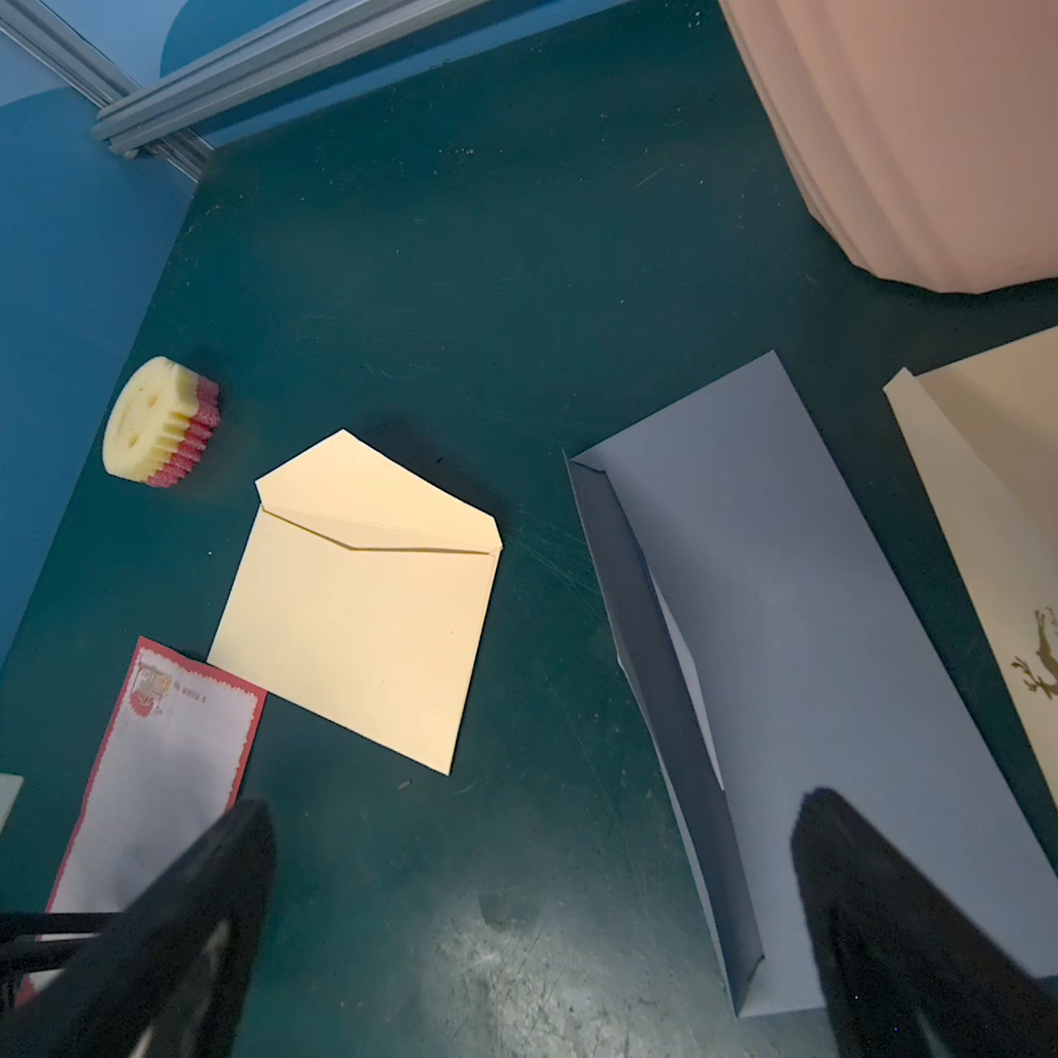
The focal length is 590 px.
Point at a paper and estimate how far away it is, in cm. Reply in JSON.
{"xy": [716, 504], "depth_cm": 26.7}
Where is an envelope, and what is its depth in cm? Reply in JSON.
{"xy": [357, 604], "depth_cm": 36.1}
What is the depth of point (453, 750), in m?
0.299
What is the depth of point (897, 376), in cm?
24.2
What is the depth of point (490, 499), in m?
0.335
